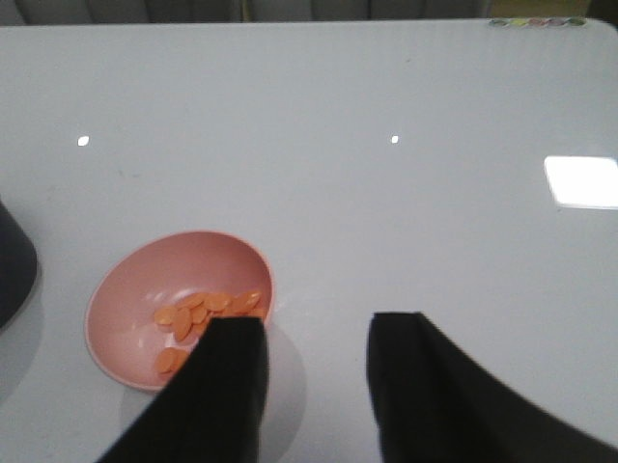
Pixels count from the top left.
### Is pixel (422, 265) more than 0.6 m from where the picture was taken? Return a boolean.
False

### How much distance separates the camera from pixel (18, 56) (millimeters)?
The depth is 769 mm.

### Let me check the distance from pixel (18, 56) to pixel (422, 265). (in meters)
They're about 0.729 m apart.

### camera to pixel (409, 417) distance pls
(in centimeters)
Looks like 8.8 cm.

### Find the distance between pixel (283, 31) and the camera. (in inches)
Somewhere near 30.2 in.

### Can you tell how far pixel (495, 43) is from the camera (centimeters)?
Estimated at 68.6 cm.

